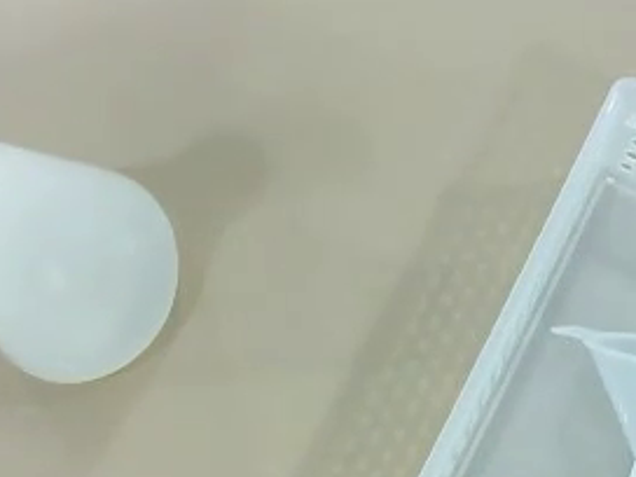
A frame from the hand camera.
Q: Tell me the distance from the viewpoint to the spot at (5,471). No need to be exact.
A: About 397 mm.
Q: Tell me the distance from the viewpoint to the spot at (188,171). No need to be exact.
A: About 429 mm.
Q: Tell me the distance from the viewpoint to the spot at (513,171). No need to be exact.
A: About 407 mm.
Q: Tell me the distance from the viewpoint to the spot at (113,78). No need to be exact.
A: About 451 mm.
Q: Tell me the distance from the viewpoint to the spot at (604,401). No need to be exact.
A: About 369 mm.
